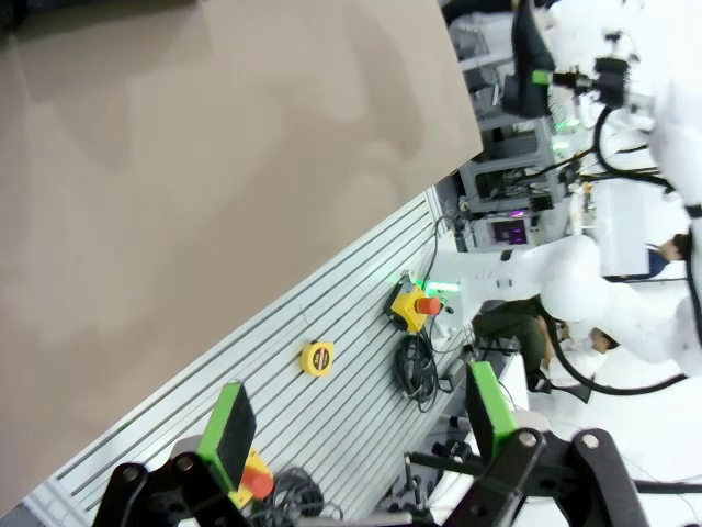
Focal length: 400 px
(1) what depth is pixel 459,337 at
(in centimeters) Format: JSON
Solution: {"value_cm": 107.1}
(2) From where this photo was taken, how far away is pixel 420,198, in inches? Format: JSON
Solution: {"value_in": 37.9}
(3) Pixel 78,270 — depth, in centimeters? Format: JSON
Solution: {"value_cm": 29.1}
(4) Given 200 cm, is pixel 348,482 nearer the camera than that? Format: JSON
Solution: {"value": true}
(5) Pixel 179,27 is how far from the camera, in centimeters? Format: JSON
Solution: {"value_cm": 35.4}
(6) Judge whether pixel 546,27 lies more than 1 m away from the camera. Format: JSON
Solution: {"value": true}
